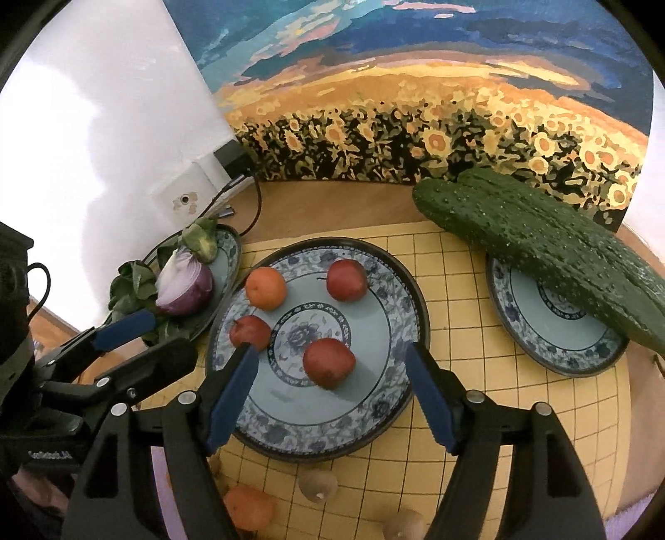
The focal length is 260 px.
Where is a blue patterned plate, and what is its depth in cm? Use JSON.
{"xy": [289, 418], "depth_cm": 15.5}
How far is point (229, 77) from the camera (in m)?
0.222
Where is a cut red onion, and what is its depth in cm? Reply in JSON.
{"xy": [185, 283], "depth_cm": 20.4}
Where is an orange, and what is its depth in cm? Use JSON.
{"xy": [264, 285], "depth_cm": 19.4}
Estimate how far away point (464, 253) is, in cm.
18.9
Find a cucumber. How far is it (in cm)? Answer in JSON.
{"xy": [518, 224], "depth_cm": 12.9}
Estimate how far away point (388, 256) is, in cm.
18.5
